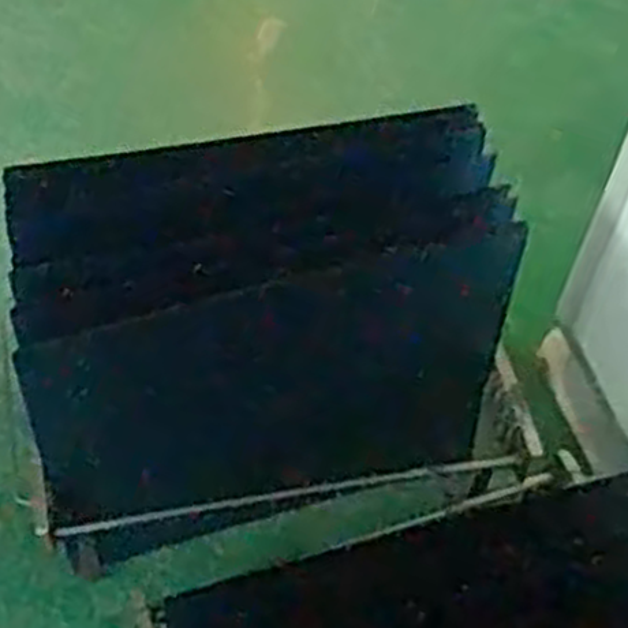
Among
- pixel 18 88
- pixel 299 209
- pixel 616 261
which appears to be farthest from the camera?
pixel 18 88

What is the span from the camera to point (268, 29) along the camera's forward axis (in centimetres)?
255.8

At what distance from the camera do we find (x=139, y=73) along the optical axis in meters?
2.43

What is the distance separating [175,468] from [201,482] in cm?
4.4

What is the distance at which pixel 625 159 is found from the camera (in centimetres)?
161.1

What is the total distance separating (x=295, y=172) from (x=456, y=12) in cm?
119.0

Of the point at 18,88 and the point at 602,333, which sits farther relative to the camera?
the point at 18,88

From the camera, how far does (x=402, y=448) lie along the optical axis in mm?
1616

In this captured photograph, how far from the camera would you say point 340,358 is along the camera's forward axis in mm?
1599

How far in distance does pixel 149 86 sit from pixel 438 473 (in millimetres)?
1183

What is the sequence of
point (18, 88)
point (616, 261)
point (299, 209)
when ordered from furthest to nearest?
point (18, 88)
point (616, 261)
point (299, 209)

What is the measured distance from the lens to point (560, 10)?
254.7cm

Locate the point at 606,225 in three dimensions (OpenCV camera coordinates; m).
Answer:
(0.431, -0.133, 1.694)

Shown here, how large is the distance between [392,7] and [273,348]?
1.26 m

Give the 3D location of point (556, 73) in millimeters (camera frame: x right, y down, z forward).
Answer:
(539, -544, 2525)

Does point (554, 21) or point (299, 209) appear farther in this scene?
point (554, 21)

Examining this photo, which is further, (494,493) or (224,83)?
(224,83)

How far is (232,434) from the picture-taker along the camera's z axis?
1628mm

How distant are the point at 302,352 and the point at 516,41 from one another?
1241mm

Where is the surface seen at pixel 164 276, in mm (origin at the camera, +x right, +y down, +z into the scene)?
(-215, -54, 1562)

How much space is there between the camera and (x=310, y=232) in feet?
5.08

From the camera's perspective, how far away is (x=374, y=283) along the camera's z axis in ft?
5.10

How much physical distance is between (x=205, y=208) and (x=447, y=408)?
1.468 ft
